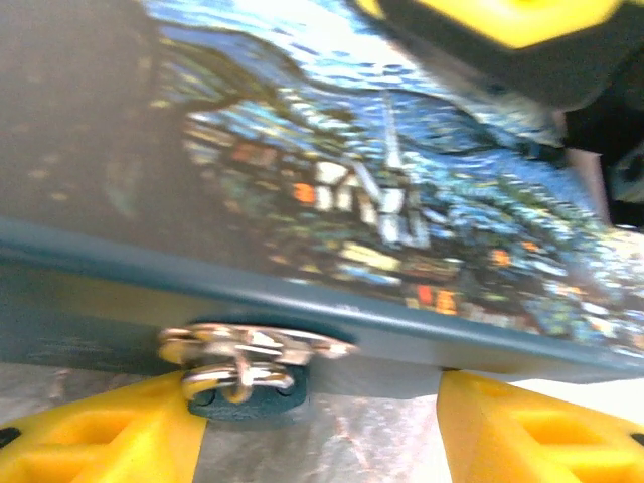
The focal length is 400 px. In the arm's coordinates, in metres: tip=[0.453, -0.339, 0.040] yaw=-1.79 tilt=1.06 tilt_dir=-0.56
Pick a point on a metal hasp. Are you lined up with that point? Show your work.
Metal hasp: pixel (252, 348)
Where the gripper would land if lowered vertically: (322, 388)
Gap right in the image ≈ -0.027 m
Gap up in the image ≈ 0.000 m
Image right, in the arm's axes = (cos(yaw), sin(yaw)) = (cos(-1.79), sin(-1.79)) = (-0.217, -0.976)
Image up, in the arm's axes = (-sin(yaw), cos(yaw)) = (0.976, -0.217)
Move = gap right * image right + gap up * image up = -0.027 * (-0.217, -0.976) + 0.000 * (0.976, -0.217) = (0.006, 0.026) m
Target = tip + move = (0.453, -0.339) + (0.006, 0.026) = (0.459, -0.313) m
Length of the move = sqrt(0.006^2 + 0.026^2) = 0.027 m
Lined up (within 0.02 m)? 0.027 >= 0.02, so no
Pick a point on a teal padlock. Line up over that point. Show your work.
Teal padlock: pixel (242, 394)
Where the gripper would land if lowered vertically: (322, 388)
Gap right in the image ≈ -0.023 m
Gap up in the image ≈ -0.004 m
Image right, in the arm's axes = (cos(yaw), sin(yaw)) = (cos(-1.79), sin(-1.79)) = (-0.217, -0.976)
Image up, in the arm's axes = (-sin(yaw), cos(yaw)) = (0.976, -0.217)
Move = gap right * image right + gap up * image up = -0.023 * (-0.217, -0.976) + (-0.004) * (0.976, -0.217) = (0.001, 0.023) m
Target = tip + move = (0.453, -0.339) + (0.001, 0.023) = (0.454, -0.316) m
Length of the move = sqrt(0.001^2 + 0.023^2) = 0.023 m
Lined up to begin with (within 0.02 m)? 0.023 >= 0.02, so no
